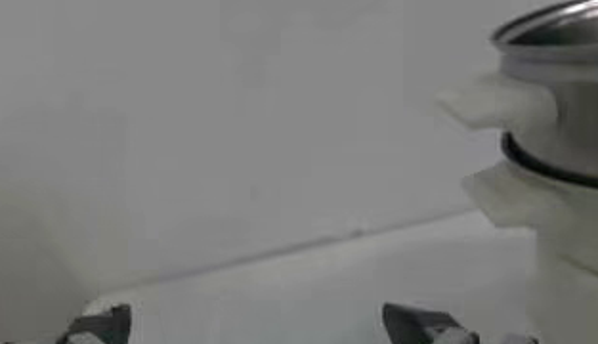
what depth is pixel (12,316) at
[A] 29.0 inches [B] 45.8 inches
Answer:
[A]
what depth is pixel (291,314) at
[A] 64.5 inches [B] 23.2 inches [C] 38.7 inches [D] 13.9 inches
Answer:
[B]
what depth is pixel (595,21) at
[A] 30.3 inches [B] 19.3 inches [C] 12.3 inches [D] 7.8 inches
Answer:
[B]
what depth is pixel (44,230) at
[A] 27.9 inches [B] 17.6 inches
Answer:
[A]
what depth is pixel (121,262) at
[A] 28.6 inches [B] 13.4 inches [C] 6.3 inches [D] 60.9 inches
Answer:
[A]
